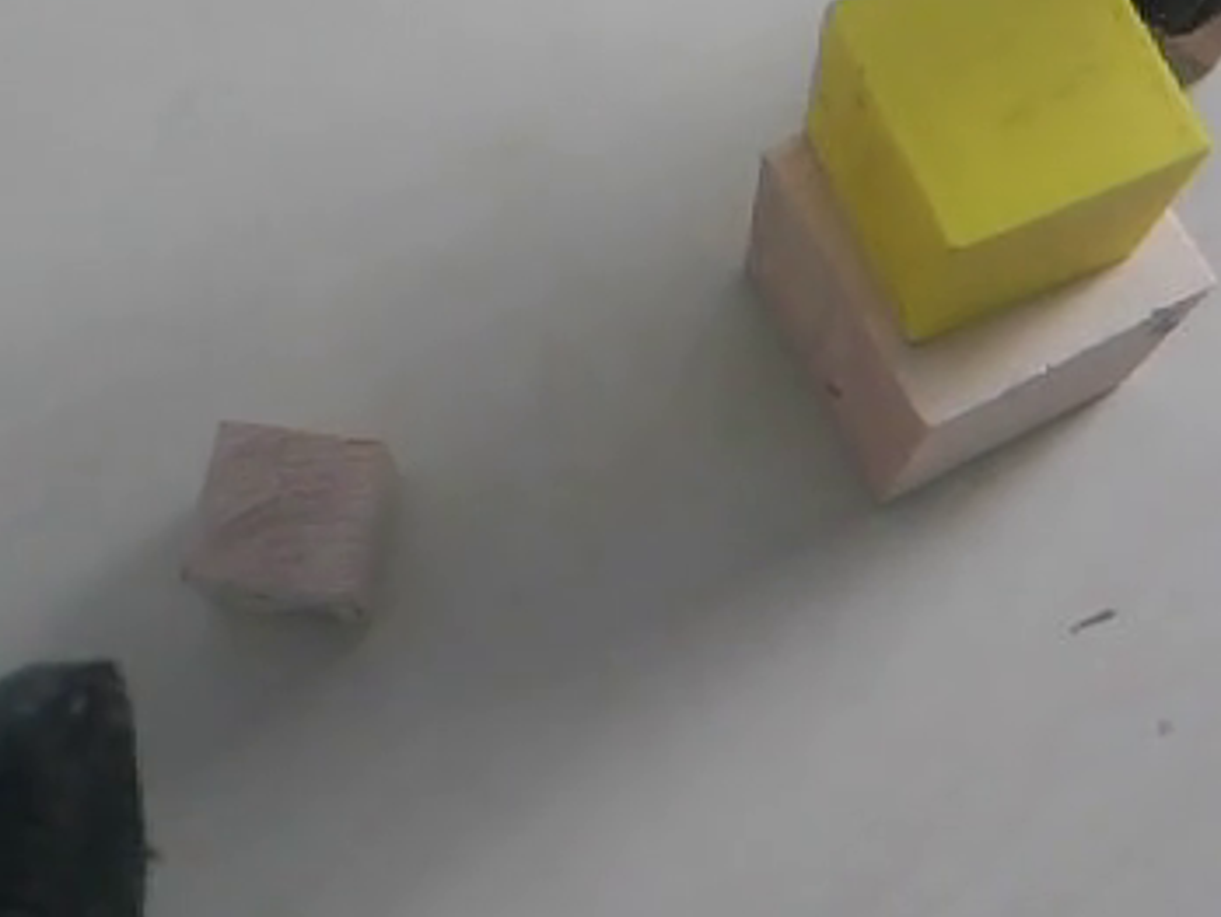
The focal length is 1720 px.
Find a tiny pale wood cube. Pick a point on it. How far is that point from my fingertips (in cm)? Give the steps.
Where the fingertips would meet: pixel (846, 801), depth ≈ 12.0 cm
Tiny pale wood cube: pixel (295, 505), depth ≈ 40.5 cm
Forward = object depth - fingertip depth = 40.5 - 12.0 = 28.5 cm
Right of the fingertips ≈ -12.5 cm
Down from the fingertips ≈ 0.6 cm
Straight-line distance = √(forward² + right² + down²) = √(28.5² + (-12.5)² + 0.6²) = 31.1 cm
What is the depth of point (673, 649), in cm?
44.2
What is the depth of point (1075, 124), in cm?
34.7
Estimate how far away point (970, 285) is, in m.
0.365
